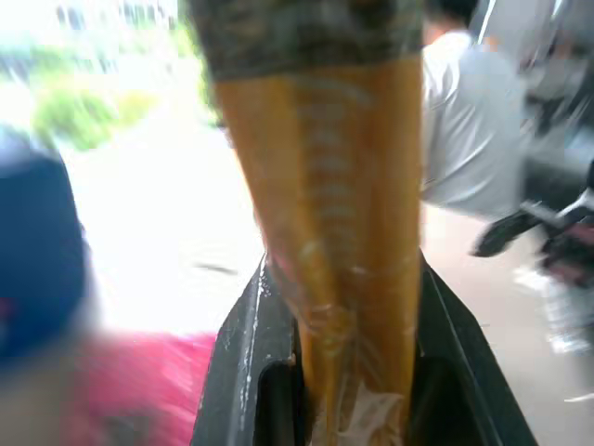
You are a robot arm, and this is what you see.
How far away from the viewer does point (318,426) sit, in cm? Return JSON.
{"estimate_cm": 6.1}
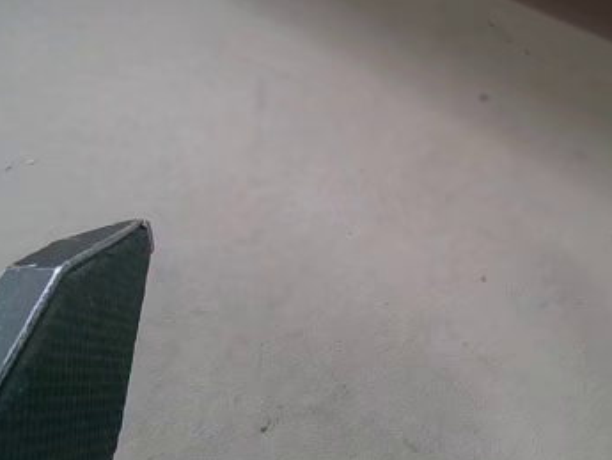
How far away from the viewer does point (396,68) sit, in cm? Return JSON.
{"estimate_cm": 17.5}
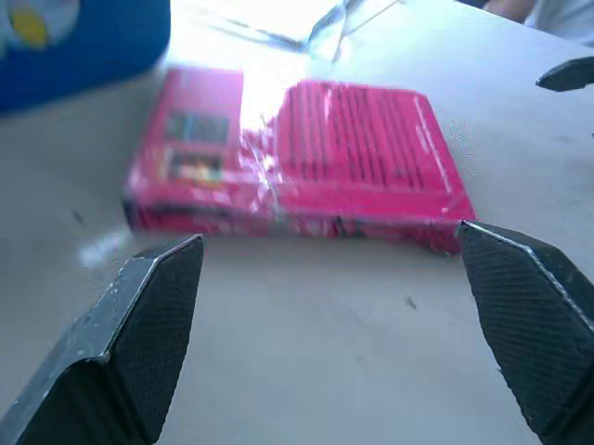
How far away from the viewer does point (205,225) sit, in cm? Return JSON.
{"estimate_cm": 20.4}
